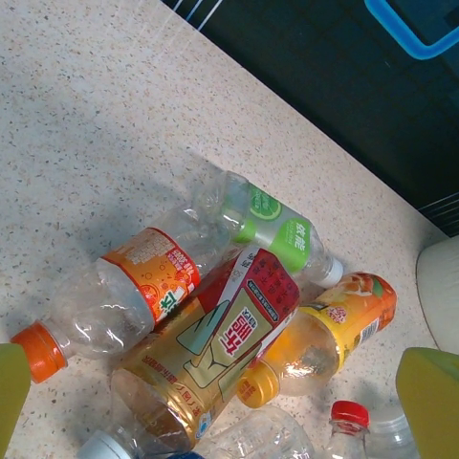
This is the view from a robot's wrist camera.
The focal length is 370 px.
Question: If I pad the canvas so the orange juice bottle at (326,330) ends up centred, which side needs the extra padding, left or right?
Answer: Right

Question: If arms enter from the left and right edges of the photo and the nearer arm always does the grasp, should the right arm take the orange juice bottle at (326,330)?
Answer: Yes

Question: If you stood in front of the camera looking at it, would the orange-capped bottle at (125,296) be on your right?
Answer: Yes

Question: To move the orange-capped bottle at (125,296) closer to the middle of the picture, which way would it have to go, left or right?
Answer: Right

